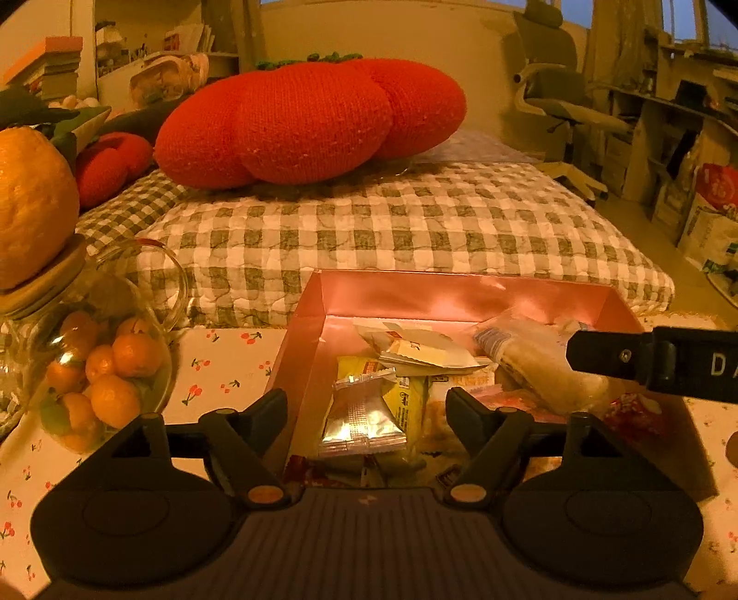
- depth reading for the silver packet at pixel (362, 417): 6.0 inches
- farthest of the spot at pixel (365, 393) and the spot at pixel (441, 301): The spot at pixel (441, 301)
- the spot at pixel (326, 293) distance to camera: 10.6 inches
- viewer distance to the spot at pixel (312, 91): 9.5 inches
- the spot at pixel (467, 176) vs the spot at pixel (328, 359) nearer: The spot at pixel (328, 359)
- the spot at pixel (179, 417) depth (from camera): 8.3 inches
